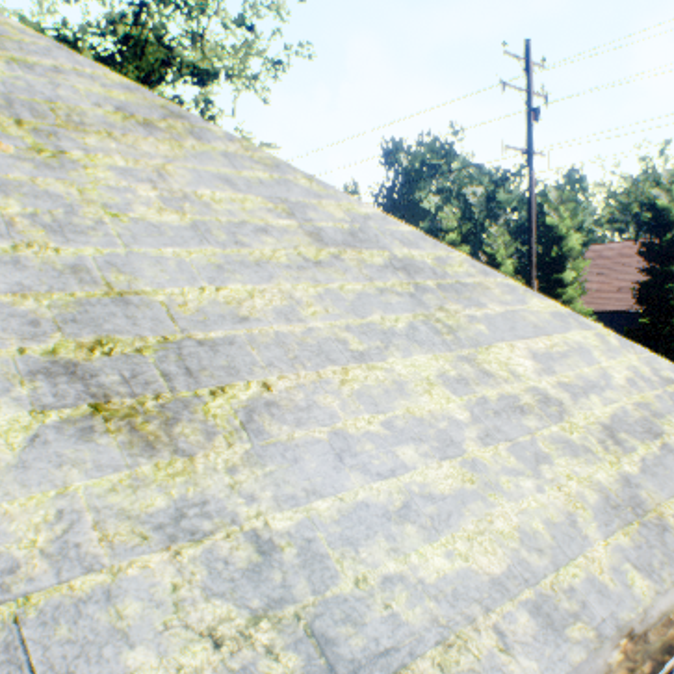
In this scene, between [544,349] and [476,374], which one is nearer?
[476,374]

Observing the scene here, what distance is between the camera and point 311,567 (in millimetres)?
2093

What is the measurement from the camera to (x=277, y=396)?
276 cm

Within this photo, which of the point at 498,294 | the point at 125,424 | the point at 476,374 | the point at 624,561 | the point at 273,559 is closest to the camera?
the point at 273,559

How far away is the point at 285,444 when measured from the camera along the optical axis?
253cm

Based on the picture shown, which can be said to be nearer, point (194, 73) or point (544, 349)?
point (544, 349)

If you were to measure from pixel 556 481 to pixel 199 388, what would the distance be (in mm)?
1833

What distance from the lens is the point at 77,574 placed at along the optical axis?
183cm

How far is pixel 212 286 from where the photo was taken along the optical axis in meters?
3.28

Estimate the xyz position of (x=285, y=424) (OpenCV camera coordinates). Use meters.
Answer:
(-0.22, 0.39, 2.63)

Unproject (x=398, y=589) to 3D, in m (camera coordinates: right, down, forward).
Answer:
(0.23, 0.95, 2.13)

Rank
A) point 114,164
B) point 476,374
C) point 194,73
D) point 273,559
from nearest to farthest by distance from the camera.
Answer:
point 273,559 → point 476,374 → point 114,164 → point 194,73

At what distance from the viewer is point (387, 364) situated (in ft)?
10.7

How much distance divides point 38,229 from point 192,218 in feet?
2.89

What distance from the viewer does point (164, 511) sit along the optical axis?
2095 millimetres

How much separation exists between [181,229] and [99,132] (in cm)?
113

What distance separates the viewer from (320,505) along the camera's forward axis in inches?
91.7

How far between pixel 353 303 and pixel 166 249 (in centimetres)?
109

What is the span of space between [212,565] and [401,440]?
1.13 m

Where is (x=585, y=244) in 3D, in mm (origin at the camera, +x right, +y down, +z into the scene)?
(18928, -6909, 44059)

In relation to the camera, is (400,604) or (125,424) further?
(125,424)

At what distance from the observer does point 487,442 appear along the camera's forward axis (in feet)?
9.87

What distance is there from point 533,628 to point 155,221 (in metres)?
2.90
